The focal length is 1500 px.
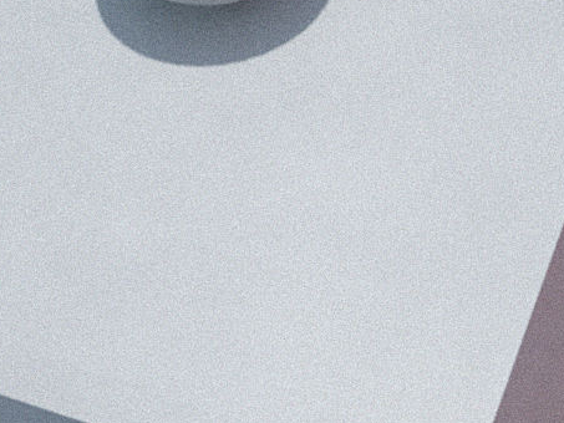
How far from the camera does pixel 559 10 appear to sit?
47.1 cm

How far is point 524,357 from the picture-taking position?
41.4 centimetres

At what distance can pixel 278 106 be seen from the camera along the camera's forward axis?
0.46 metres

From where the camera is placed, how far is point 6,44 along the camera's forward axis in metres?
0.49

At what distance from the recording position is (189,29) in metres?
0.48
